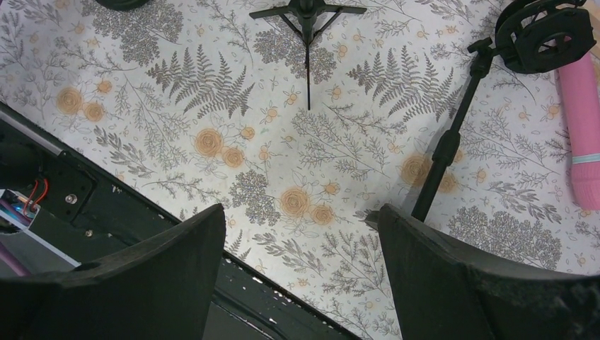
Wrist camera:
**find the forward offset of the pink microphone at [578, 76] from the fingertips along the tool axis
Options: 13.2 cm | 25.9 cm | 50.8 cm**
25.9 cm

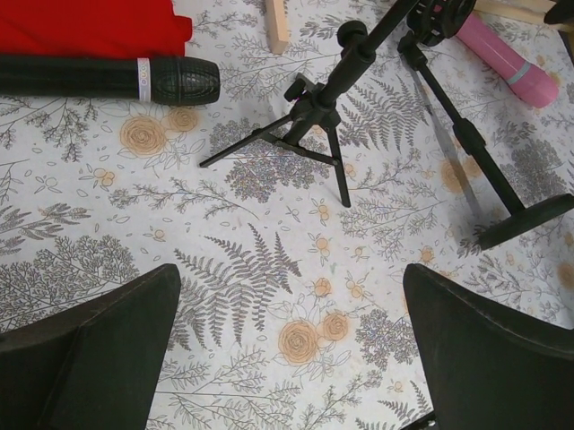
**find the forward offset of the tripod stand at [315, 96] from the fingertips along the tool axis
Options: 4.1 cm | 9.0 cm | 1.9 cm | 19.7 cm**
19.7 cm

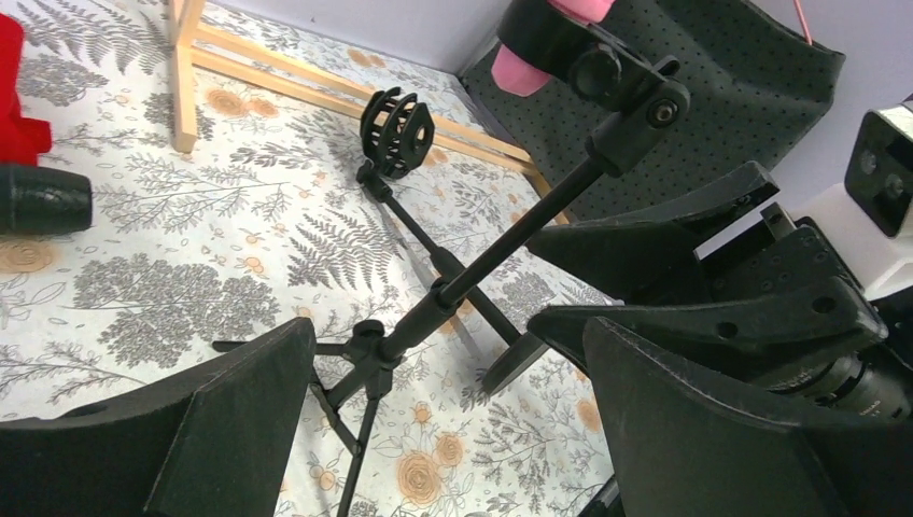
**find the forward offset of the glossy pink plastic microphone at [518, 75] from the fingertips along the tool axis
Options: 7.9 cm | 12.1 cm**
7.9 cm

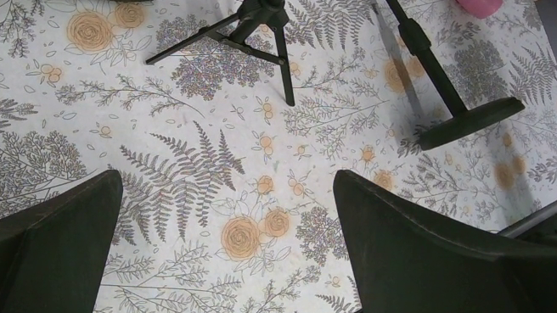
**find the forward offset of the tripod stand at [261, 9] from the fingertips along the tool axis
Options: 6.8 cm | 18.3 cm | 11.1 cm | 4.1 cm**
18.3 cm

